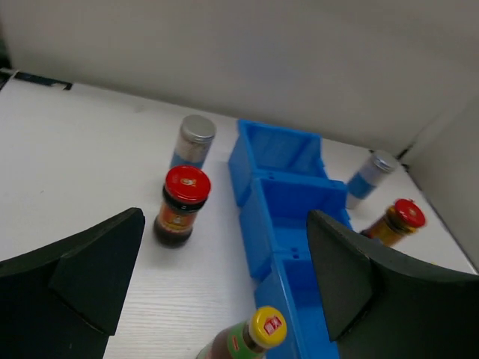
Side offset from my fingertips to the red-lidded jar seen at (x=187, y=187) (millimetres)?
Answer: Estimate: 60 mm to the left.
